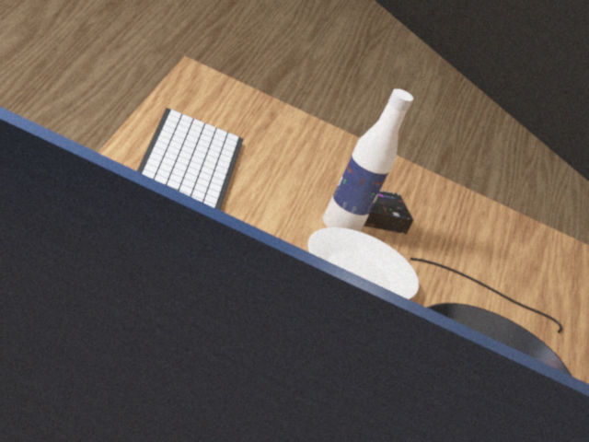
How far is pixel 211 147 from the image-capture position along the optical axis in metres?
2.138

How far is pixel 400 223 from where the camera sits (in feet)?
7.104

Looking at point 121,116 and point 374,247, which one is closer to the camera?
point 374,247

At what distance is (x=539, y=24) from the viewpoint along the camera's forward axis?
4693 mm

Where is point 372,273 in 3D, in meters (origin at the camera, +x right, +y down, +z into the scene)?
(0.111, 0.076, 2.035)

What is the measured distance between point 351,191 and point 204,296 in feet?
2.511

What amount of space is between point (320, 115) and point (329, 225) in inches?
84.97

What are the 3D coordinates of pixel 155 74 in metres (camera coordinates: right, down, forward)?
(-0.395, -0.418, 4.053)

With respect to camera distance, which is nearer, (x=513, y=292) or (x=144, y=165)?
(x=144, y=165)

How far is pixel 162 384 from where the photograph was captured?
1385 mm

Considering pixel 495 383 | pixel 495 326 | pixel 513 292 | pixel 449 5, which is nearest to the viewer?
pixel 495 383

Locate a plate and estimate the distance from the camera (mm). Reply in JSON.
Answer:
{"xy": [365, 259], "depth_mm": 2063}

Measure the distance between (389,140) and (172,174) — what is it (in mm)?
314

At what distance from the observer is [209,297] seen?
133.1 centimetres

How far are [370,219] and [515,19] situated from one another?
9.104 ft

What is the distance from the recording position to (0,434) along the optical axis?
145.7 cm

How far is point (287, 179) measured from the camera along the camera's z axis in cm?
218.5

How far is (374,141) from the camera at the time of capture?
2036 millimetres
